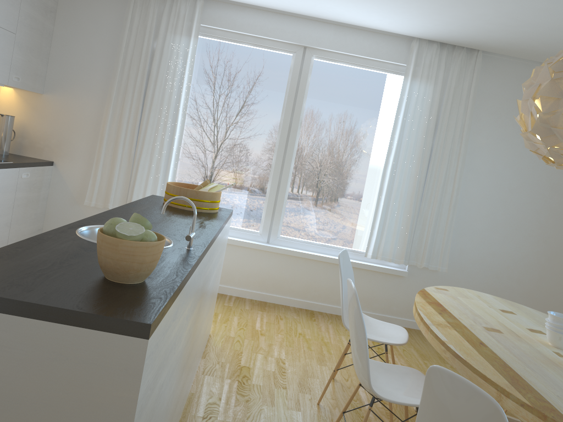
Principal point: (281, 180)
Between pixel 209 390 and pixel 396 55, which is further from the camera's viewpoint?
pixel 396 55

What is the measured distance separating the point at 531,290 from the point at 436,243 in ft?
3.53

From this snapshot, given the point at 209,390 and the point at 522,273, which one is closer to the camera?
the point at 209,390

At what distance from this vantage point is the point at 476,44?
4.34 m

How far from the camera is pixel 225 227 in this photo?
3.16 m

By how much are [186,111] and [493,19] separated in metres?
2.69

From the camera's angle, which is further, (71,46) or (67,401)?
(71,46)

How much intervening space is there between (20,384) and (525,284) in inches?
183

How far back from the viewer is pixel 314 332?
4.10m

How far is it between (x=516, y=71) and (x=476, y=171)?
1.00 m

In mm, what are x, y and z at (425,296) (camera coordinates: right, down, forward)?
(885, 716, 2983)

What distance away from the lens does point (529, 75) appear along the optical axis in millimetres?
4595

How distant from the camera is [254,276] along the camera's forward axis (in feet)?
15.3

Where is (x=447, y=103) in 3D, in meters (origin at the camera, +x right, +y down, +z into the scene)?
(1.55, -0.72, 4.54)

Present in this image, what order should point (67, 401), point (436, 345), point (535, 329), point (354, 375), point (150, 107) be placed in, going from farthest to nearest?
point (150, 107), point (354, 375), point (535, 329), point (436, 345), point (67, 401)

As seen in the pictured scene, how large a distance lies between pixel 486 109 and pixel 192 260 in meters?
3.69

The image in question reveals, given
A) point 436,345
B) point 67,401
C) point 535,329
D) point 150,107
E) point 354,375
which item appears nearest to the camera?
point 67,401

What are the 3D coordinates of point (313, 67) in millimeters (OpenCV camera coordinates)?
(307, -1081, 4651)

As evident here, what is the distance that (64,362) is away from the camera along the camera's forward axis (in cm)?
120

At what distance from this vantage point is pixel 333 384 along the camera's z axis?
3.19 metres

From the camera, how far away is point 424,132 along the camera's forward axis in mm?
4519

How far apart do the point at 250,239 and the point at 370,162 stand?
1.39m

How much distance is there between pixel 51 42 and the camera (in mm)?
4510
